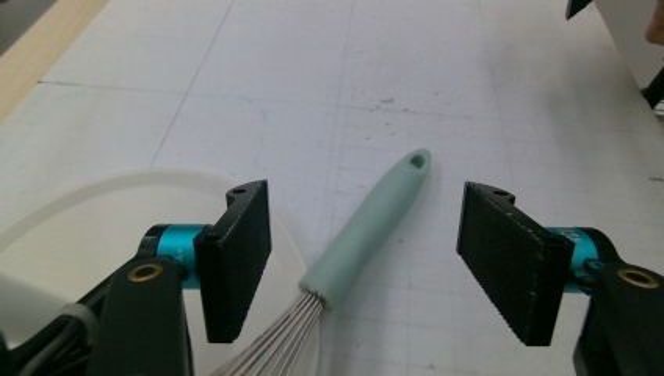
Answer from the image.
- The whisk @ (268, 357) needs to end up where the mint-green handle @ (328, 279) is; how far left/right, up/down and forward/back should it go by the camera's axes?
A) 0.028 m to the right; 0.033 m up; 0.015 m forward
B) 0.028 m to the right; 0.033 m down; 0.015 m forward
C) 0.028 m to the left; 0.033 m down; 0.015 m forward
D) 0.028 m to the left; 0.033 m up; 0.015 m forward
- A) 0.028 m to the right; 0.033 m up; 0.015 m forward
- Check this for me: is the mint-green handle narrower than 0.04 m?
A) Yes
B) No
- A) Yes
